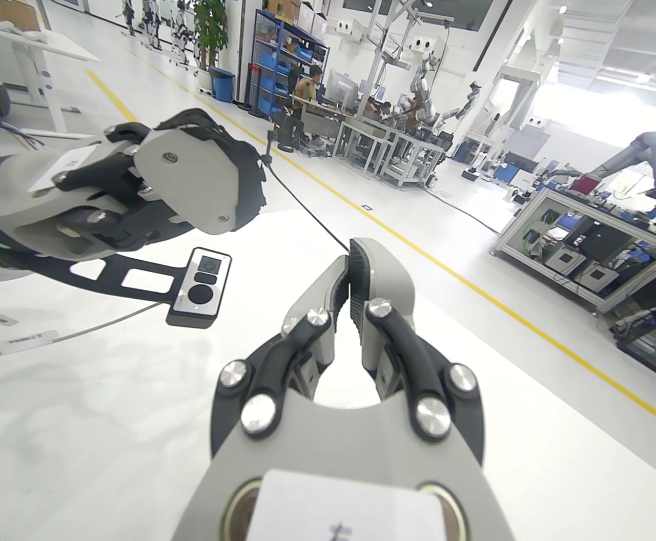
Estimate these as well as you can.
Q: What is the distance between the camera and point [482, 332]? (Unit: m) Round it. Number only.
A: 1.7
Q: Point [129, 102] — depth? (Unit: m) Round it. Number only.
A: 2.8
Q: Estimate depth: point [349, 96]. (Unit: m) Round it. Number only.
A: 4.0
Q: Is point [585, 403] less than 0.82 meters from the camera?
A: No
Q: For this image, is point [443, 120] less than 5.9 meters away from the camera?
A: Yes
Q: For this image, determine the depth of point [253, 54]. (Unit: m) Round it. Number only.
A: 4.3
Q: What's the as-the-crow-flies distance from point [253, 54] to point [443, 120]? (Unit: m) Round it. Number only.
A: 3.7
Q: How far back from the lens is point [243, 35]? (Unit: m) Round it. Number only.
A: 4.0
